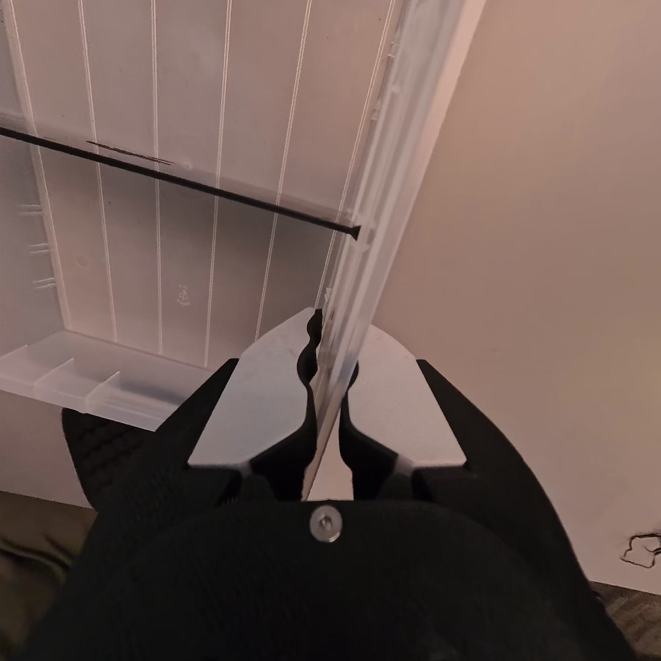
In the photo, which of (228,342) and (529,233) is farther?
(228,342)

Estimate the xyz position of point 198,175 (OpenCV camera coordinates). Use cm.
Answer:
(-7.3, -8.5, 15.3)

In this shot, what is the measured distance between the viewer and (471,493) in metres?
0.06

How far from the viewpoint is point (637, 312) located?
16.0cm

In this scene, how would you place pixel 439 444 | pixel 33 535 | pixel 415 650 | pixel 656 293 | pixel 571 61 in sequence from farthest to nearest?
1. pixel 33 535
2. pixel 656 293
3. pixel 571 61
4. pixel 439 444
5. pixel 415 650

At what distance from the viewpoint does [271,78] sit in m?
0.13

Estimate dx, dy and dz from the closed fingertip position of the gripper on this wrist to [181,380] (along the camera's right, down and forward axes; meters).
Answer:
(-0.108, 0.044, 0.058)

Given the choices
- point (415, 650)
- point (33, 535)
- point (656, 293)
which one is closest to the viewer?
point (415, 650)

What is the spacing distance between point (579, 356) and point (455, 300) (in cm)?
8.9

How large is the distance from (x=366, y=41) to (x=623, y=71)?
112 millimetres

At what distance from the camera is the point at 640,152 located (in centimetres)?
13.0

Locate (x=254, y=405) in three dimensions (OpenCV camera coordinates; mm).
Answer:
(-21, 21, 79)

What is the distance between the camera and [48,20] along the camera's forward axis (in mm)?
131

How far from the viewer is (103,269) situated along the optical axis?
7.24 inches

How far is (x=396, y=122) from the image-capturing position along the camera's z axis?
0.08 meters

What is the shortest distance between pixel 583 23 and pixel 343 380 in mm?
176

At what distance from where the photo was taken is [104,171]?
157 mm

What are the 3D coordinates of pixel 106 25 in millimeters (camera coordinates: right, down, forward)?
(-105, -142, 130)

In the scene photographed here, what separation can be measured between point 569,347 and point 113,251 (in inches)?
11.60

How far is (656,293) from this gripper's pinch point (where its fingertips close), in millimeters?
184

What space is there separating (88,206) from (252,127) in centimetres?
11.3

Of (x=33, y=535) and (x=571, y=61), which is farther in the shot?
(x=33, y=535)

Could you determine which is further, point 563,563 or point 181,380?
point 181,380

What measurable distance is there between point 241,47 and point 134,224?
0.361 feet

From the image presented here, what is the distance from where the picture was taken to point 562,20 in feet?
0.38

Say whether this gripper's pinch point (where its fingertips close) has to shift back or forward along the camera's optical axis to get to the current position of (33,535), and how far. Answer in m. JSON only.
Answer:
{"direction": "forward", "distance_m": 0.223}

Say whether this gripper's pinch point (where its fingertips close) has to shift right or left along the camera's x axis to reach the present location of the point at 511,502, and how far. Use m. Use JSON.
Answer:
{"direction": "right", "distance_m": 0.038}
